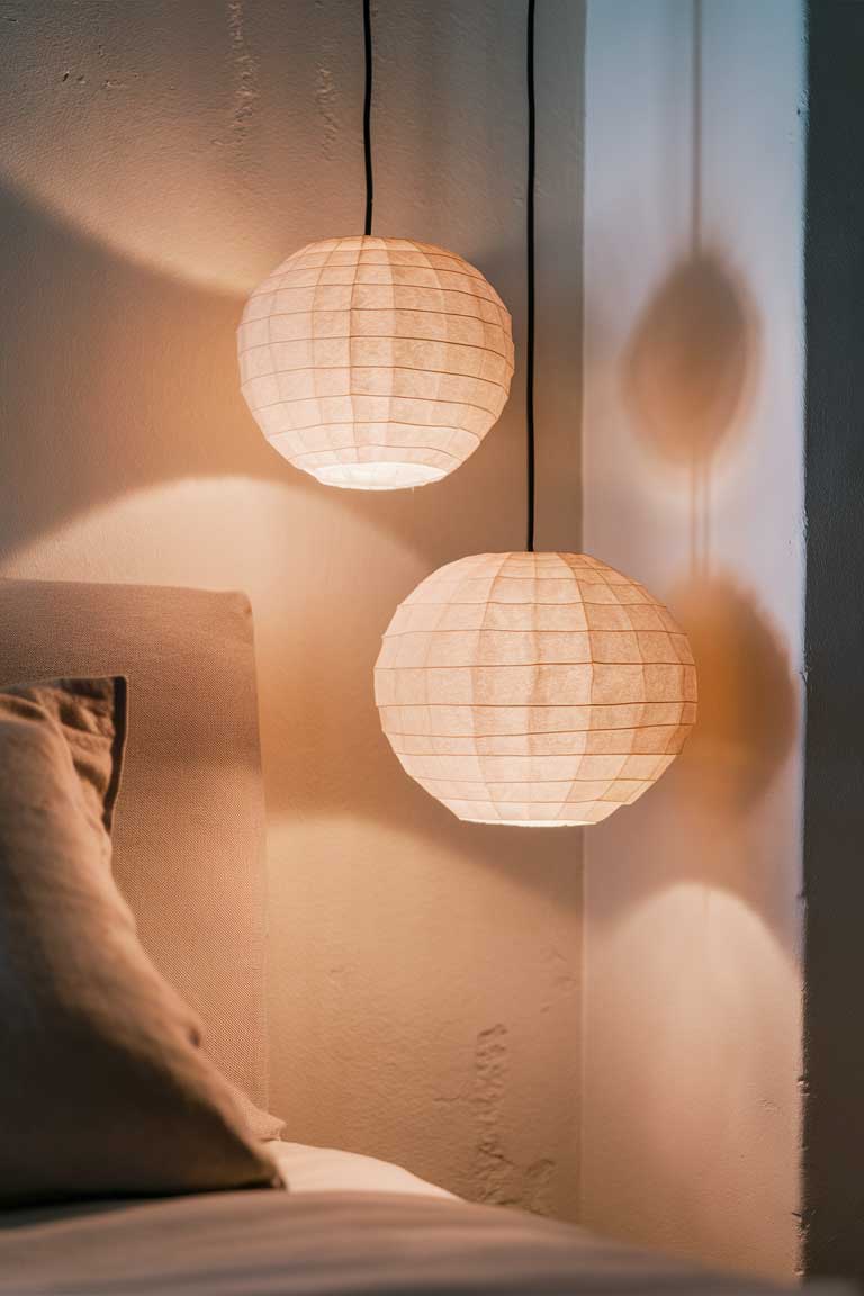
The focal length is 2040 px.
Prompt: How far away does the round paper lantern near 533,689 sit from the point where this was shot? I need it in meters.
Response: It's about 1.567m away.

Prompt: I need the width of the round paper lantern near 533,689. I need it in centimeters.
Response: Around 25.0cm across.

